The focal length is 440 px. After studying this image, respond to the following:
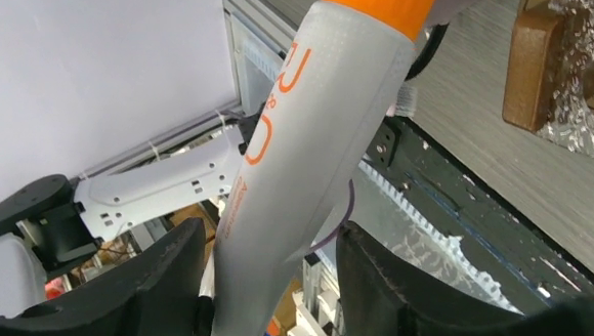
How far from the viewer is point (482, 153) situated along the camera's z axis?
41.2 cm

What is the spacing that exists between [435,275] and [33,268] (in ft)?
1.521

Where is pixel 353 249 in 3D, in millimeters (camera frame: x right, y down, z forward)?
(15, 21, 118)

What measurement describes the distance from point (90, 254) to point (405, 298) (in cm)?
47.6

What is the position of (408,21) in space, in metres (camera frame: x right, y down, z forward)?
(0.028, -0.037, 0.113)

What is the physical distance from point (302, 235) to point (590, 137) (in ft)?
0.556

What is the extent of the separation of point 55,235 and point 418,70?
39.3cm

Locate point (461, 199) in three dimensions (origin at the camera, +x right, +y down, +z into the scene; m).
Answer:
(0.170, 0.032, 0.468)

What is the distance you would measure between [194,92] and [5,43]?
0.325m

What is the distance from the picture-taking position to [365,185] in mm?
629

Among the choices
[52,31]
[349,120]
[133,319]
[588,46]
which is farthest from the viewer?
[52,31]

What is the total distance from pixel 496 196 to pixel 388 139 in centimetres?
13.4

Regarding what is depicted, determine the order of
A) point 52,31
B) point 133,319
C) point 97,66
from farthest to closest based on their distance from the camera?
point 97,66, point 52,31, point 133,319

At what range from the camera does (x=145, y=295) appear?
81 millimetres

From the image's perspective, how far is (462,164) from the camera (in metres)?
0.447

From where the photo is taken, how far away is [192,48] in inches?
30.02

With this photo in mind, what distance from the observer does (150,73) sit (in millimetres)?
741

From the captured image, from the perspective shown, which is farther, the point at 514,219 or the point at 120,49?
the point at 120,49

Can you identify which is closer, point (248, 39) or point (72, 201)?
point (72, 201)

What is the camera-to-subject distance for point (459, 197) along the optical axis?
469 millimetres

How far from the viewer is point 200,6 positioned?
718mm

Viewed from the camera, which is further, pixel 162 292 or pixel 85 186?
pixel 85 186

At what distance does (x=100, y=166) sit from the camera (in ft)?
2.620
